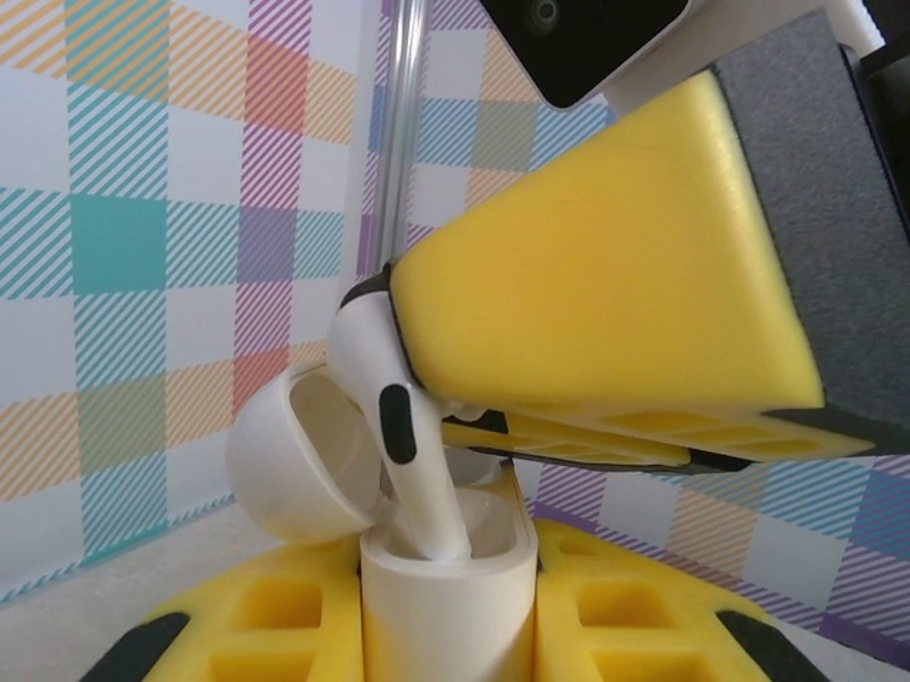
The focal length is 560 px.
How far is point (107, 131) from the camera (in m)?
0.48
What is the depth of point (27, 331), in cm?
46.3
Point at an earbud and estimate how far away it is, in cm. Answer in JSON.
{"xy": [364, 355], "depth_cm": 6.0}
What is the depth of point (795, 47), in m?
0.06
